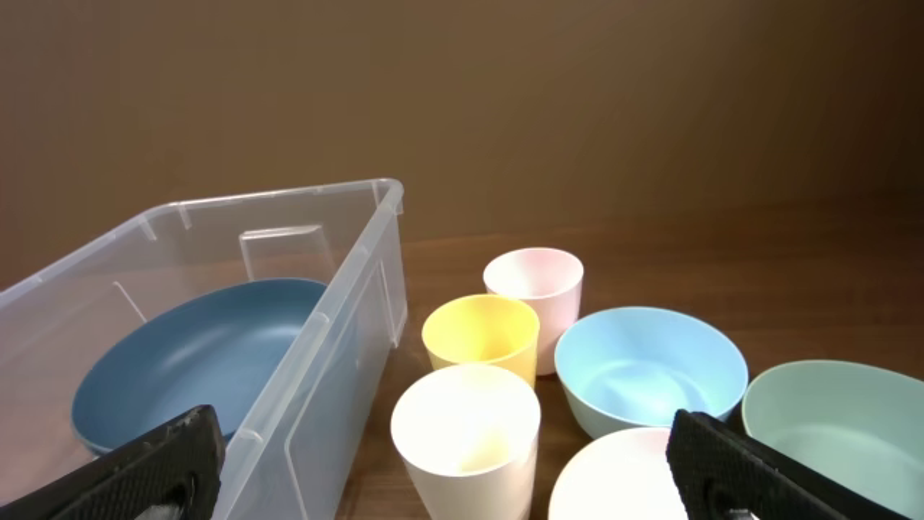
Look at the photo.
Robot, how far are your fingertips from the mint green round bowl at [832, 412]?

Right now, the mint green round bowl at [832, 412] is 30.9 centimetres from the gripper tips.

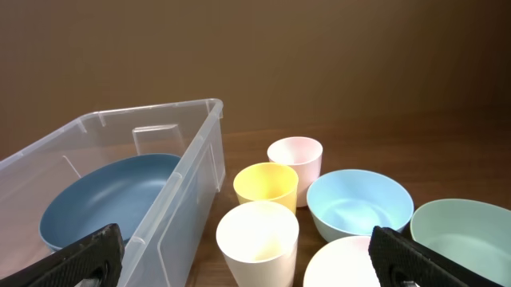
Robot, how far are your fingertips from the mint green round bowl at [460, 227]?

Right now, the mint green round bowl at [460, 227] is 30.9 centimetres from the gripper tips.

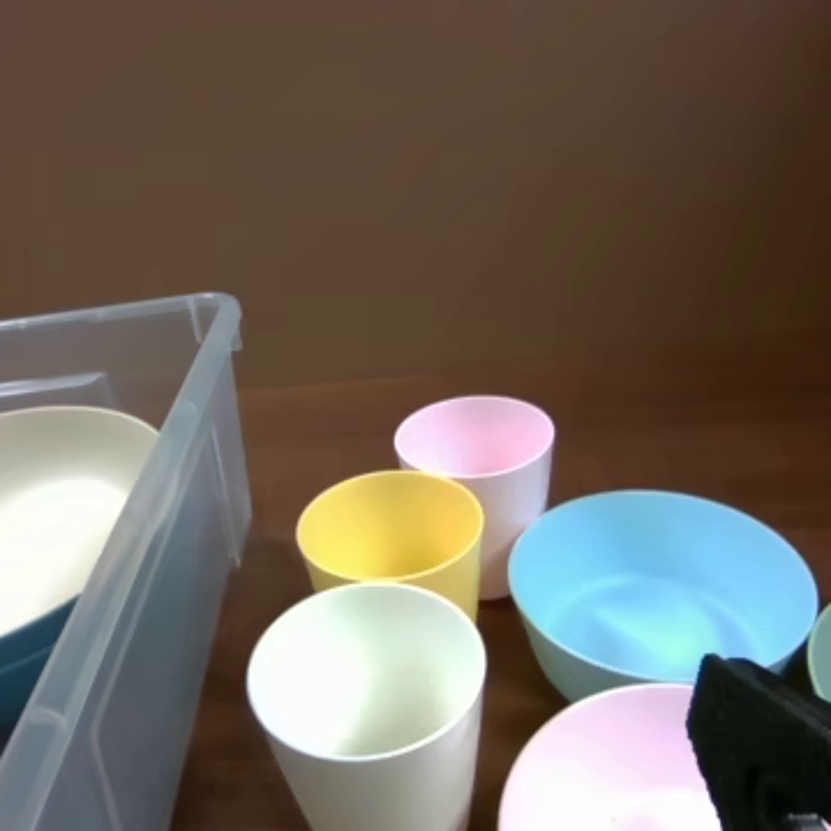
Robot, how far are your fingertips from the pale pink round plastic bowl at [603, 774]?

Right now, the pale pink round plastic bowl at [603, 774] is 20.5 centimetres from the gripper tips.

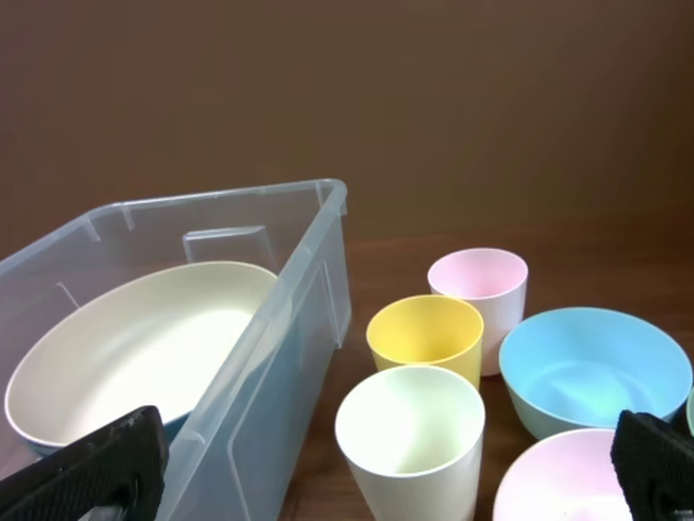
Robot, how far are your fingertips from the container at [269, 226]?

Right now, the container at [269, 226] is 38.9 centimetres from the gripper tips.

